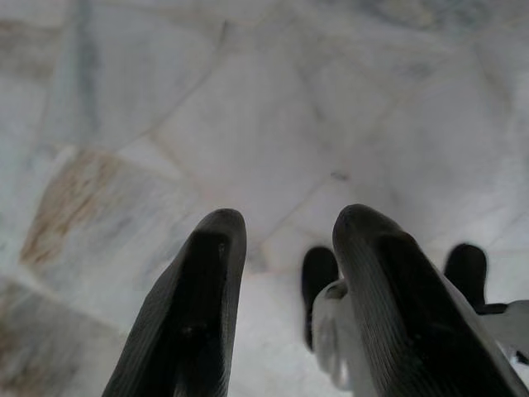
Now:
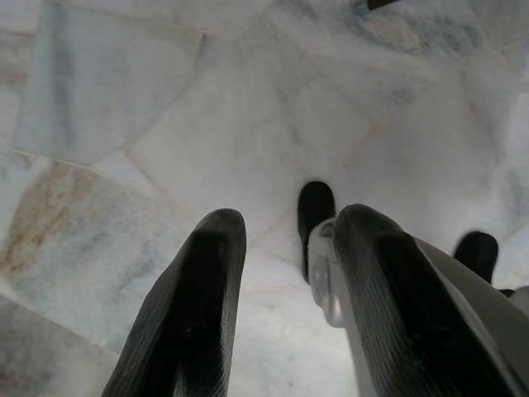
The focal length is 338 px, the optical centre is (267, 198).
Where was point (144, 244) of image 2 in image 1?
[170, 227]
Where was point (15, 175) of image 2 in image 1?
[40, 165]
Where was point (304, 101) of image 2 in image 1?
[325, 80]
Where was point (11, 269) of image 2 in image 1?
[36, 259]
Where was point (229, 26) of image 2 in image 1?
[249, 12]
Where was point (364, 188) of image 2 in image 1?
[387, 161]
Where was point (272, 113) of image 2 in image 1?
[294, 93]
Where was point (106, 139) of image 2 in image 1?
[131, 125]
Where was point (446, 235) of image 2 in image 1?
[472, 203]
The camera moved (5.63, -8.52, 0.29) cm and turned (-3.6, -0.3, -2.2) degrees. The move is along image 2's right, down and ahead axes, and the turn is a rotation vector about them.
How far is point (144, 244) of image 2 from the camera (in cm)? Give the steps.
Match in image 1: (170, 227)
Lens distortion: small
Corrected for the turn = (170, 227) rotated by (3.6, 0.3, 2.2) degrees = (172, 202)
Shift in y = 202 − 244 = -42 px
Pixels from centre = 202 − 198 = 4 px
Depth = (focal length × move down − pixels from centre × move ahead) / shift = (338 × (-8.52) − 4 × 0.29) / (-42) = (-2879.76 − 1.16) / (-42) = -2880.92 / (-42) = 68.6 cm
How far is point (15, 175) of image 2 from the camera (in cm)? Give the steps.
Match in image 1: (40, 165)
Lens distortion: small
Corrected for the turn = (40, 165) rotated by (3.6, 0.3, 2.2) degrees = (42, 135)
Shift in y = 135 − 175 = -40 px
Pixels from centre = 135 − 198 = -63 px
Depth = (focal length × move down − pixels from centre × move ahead) / shift = (338 × (-8.52) − (-63) × 0.29) / (-40) = (-2879.76 − (-18.27)) / (-40) = -2861.49 / (-40) = 71.5 cm
